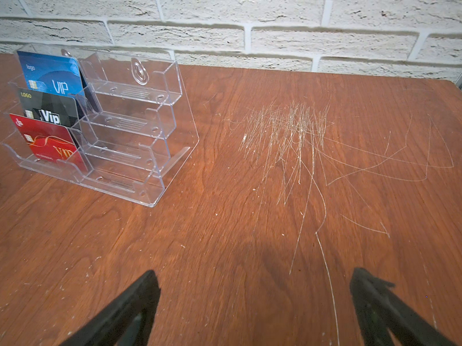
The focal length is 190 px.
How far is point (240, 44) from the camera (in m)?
0.383
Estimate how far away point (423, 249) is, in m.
0.166
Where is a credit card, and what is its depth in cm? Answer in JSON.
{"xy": [52, 108], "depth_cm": 20.8}
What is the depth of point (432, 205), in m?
0.191
